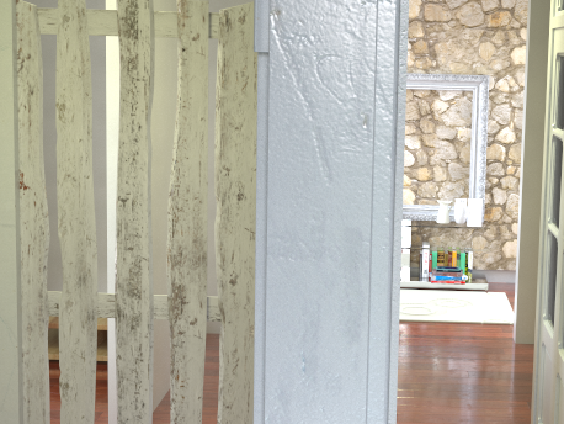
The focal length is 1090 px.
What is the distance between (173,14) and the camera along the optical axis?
12.7 ft

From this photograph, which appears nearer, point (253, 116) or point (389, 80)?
point (389, 80)

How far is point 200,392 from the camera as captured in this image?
4.02m

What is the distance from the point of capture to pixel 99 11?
153 inches

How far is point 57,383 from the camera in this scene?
6487 mm

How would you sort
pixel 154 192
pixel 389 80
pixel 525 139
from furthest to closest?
pixel 525 139, pixel 154 192, pixel 389 80

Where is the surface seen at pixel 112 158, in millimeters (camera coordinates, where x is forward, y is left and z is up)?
(5528, 839, 268)

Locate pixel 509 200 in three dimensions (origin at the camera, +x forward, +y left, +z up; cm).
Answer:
(930, -196, 10)

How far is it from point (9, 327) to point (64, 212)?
1.50 ft

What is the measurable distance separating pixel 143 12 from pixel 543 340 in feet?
7.92

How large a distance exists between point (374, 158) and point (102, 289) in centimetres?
688

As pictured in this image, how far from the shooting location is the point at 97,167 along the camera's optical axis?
7.58 meters

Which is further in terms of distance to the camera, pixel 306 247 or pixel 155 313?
pixel 155 313

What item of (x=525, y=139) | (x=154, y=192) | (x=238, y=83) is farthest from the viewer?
(x=525, y=139)

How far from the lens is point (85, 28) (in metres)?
3.89

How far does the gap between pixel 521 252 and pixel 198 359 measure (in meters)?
3.86

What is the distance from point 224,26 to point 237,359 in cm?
119

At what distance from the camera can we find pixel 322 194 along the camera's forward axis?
3.18ft

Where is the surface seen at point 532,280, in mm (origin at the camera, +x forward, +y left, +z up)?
(7350, -1713, -468)

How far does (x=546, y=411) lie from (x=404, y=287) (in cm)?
421

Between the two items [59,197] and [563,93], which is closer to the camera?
[59,197]

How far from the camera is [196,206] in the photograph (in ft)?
12.9

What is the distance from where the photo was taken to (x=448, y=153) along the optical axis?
931 centimetres
